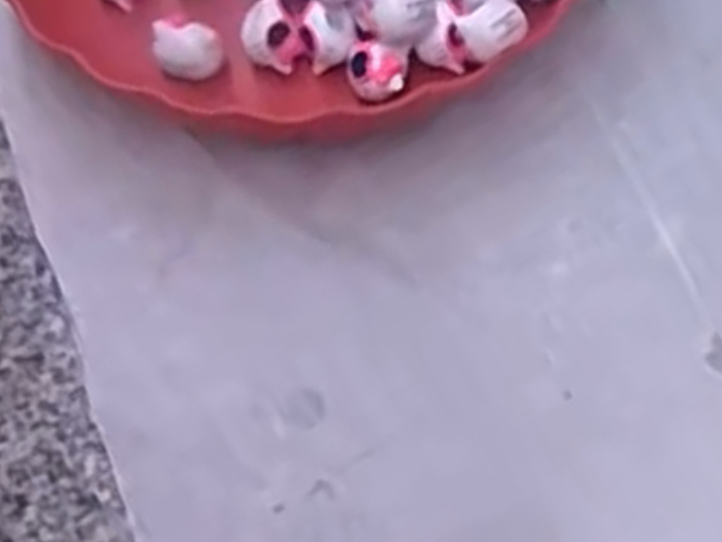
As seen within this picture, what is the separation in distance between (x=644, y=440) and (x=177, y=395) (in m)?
0.160

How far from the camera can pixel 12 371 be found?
1.448 feet

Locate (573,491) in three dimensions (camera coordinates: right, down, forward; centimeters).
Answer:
(7.0, 7.3, 41.1)

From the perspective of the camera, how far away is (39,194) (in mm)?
473

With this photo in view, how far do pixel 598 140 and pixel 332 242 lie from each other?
109 millimetres

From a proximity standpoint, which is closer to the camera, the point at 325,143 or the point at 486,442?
the point at 486,442

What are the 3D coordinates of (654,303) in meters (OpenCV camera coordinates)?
(0.105, 0.011, 0.442)

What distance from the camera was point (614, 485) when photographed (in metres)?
0.411

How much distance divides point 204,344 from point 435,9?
151 millimetres

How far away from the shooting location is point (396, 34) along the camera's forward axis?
470 millimetres

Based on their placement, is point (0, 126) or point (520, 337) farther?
point (0, 126)

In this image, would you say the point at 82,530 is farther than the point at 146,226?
No

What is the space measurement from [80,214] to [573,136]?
0.186m

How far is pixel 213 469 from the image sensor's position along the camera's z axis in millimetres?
420

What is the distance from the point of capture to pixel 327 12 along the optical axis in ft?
1.574

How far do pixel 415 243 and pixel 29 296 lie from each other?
140 millimetres

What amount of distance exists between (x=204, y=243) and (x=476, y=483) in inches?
5.21

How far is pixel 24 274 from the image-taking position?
46.0 centimetres

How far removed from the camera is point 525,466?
1.363ft

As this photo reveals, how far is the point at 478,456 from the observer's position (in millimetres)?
417

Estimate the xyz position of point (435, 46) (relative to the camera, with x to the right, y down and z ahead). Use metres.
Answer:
(0.028, -0.085, 0.476)
